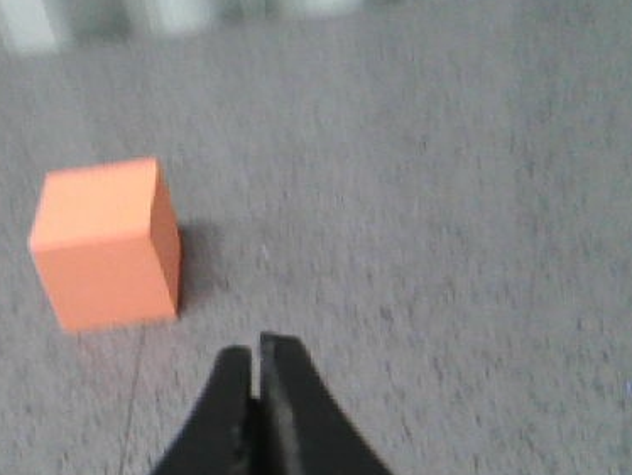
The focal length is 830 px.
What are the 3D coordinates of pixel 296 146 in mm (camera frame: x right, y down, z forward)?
(-13, -60, 541)

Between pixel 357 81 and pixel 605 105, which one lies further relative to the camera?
pixel 357 81

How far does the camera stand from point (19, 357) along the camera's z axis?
1.389ft

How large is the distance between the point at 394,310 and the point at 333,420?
33.3 cm

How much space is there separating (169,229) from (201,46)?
0.882 ft

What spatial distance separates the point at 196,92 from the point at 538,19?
26.4cm

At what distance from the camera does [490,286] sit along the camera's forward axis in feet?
1.411

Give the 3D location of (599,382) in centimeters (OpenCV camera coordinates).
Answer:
(12.2, 6.2, 38.1)

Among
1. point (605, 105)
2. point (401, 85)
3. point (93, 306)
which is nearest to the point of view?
point (93, 306)

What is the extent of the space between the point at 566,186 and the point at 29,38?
0.463 metres

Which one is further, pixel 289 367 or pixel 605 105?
pixel 605 105

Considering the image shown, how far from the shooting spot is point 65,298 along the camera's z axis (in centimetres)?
41.6

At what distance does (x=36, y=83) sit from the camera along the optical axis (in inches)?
25.39

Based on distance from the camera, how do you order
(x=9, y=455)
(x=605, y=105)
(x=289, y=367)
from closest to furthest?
(x=289, y=367) → (x=9, y=455) → (x=605, y=105)

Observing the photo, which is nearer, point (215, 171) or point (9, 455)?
point (9, 455)

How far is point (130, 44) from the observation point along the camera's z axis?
2.244 feet

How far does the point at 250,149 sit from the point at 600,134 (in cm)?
21.5

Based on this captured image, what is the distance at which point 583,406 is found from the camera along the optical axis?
0.372 m

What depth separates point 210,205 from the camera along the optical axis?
502mm

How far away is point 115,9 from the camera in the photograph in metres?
0.714

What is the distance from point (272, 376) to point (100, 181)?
34.9cm

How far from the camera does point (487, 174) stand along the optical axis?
49.8 cm

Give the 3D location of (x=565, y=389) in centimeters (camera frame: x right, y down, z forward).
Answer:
(10.7, 6.5, 38.0)
